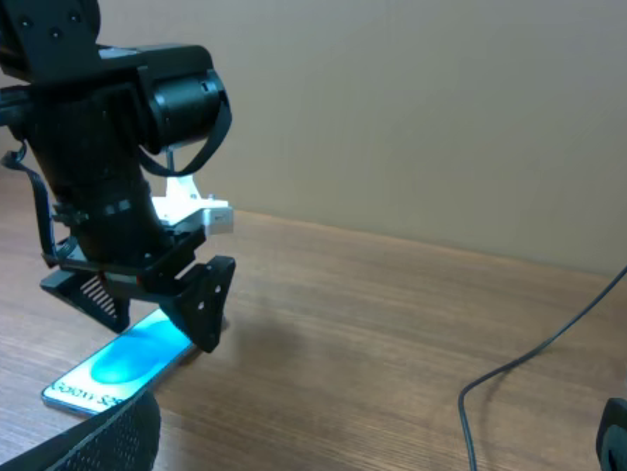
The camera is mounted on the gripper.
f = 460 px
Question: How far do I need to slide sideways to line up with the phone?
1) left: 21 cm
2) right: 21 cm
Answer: 1

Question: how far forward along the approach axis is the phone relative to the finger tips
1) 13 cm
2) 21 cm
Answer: 2

